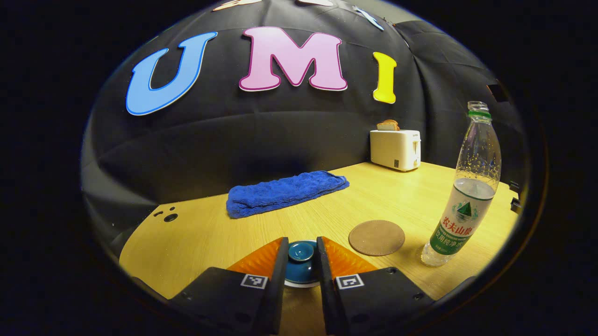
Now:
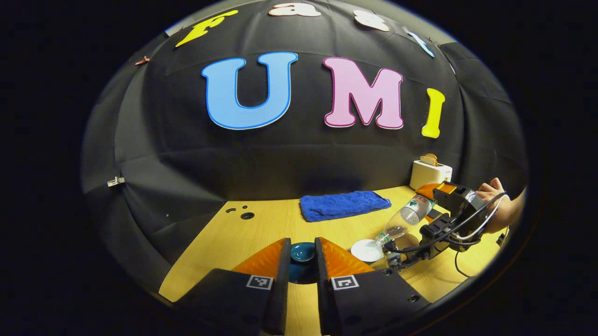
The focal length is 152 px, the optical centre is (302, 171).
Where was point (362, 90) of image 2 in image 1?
[288, 51]
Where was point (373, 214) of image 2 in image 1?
[323, 199]
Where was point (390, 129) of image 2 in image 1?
[330, 91]
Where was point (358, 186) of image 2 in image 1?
[303, 168]
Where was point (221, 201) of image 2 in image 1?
[152, 205]
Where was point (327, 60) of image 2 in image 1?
[248, 30]
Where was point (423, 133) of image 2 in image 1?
[375, 97]
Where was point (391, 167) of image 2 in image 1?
[342, 140]
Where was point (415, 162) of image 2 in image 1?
[371, 132]
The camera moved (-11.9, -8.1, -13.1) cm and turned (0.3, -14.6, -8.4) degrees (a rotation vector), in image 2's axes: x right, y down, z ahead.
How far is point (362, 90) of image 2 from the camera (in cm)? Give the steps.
Same point in image 1: (288, 51)
Lens distortion: too large to triangulate
Depth ≈ 44.8 cm
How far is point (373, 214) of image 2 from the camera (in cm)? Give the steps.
Same point in image 1: (323, 199)
Lens distortion: too large to triangulate
Depth ≈ 49.1 cm
